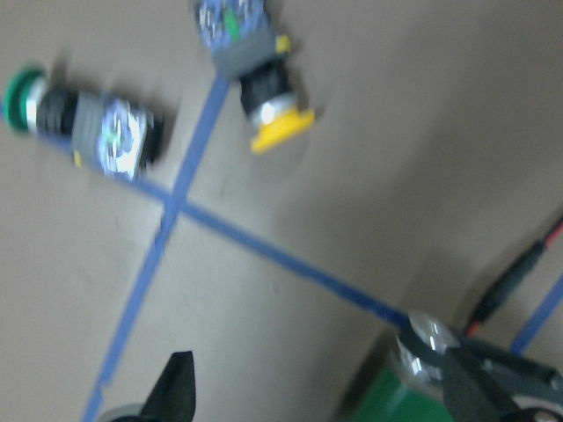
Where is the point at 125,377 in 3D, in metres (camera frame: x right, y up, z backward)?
(-0.116, -0.121, -0.299)

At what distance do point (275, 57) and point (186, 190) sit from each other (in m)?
0.099

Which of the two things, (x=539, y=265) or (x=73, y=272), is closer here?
(x=539, y=265)

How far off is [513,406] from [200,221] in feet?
0.655

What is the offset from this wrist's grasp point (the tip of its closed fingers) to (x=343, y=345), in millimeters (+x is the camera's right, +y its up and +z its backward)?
(27, -32, -113)

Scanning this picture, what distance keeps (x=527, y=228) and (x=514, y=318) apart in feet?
0.195

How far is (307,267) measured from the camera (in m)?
0.261

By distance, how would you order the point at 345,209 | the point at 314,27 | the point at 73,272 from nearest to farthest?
the point at 314,27 < the point at 345,209 < the point at 73,272

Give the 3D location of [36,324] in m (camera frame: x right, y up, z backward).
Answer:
(-0.178, -0.081, -0.293)

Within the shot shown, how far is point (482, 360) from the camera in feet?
0.800

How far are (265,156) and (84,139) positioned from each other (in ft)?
0.350

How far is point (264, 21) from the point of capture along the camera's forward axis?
0.734 feet

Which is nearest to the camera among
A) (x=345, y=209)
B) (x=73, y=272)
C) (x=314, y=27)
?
(x=314, y=27)

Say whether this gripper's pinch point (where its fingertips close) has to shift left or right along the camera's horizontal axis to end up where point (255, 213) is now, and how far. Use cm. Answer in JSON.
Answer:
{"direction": "left", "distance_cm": 3.0}

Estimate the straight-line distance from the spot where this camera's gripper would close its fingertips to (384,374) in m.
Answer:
0.106

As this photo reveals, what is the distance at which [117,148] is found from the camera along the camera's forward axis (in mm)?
241

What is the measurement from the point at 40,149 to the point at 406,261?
24.3 cm

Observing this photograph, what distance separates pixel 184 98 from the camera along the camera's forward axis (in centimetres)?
24.7

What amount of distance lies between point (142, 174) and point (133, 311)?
3.86 inches

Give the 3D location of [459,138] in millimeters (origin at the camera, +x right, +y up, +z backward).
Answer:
(100, 42, -233)

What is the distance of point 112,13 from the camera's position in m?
0.239

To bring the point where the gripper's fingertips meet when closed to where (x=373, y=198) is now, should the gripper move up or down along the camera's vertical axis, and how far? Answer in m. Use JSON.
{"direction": "up", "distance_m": 0.066}

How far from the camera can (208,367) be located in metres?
0.286

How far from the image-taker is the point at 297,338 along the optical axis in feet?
0.896

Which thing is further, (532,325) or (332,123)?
(532,325)

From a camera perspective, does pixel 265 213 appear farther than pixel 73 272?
No

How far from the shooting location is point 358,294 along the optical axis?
26.3 cm
